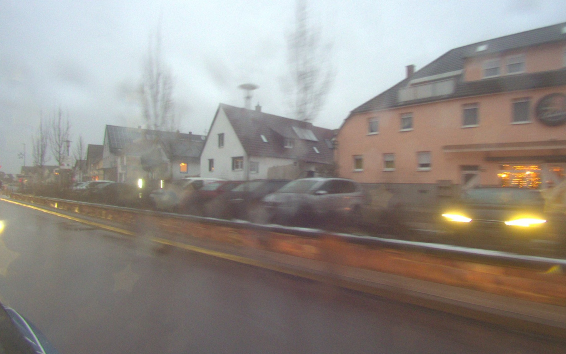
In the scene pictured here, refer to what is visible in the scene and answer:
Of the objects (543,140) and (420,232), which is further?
(543,140)

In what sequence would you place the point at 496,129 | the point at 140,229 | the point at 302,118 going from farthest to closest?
the point at 496,129 > the point at 140,229 > the point at 302,118

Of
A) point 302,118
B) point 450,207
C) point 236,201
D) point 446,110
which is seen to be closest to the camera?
point 450,207

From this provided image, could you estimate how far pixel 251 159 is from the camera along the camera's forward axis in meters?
29.0

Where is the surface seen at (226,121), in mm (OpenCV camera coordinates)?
(-5668, -5339, 30947)

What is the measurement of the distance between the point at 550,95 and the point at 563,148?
303 cm

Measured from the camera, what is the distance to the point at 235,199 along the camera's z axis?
849 centimetres

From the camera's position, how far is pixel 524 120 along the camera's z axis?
57.4 feet

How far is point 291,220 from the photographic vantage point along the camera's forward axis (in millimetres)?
7175

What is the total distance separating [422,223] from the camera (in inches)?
221

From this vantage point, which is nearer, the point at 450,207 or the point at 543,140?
the point at 450,207

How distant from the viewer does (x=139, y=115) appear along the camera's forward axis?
11.4 meters

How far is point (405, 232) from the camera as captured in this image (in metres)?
5.51

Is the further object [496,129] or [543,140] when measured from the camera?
[496,129]

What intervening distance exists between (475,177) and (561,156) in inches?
156

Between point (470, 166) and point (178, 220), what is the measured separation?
1739cm

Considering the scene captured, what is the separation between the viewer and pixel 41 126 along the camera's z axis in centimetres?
2540

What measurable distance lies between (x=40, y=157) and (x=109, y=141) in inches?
1523

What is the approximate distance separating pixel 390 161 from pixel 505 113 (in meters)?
7.00

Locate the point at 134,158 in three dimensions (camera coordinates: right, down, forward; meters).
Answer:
(-25.71, -3.08, 53.61)

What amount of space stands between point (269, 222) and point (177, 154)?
14.4m

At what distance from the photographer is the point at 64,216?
15.0 m

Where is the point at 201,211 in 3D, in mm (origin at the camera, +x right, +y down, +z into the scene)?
(-2343, 957, 8961)
